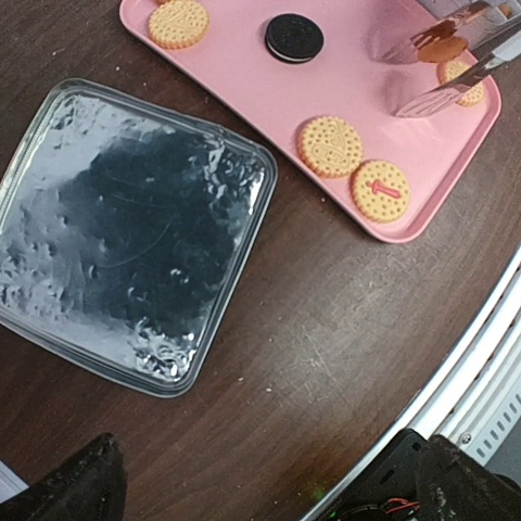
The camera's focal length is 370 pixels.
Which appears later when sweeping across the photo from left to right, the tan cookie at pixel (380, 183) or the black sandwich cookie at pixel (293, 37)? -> The tan cookie.
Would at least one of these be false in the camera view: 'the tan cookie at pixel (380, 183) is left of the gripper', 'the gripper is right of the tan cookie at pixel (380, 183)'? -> Yes.
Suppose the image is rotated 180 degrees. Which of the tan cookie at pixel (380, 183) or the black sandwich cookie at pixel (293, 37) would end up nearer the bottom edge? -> The black sandwich cookie.
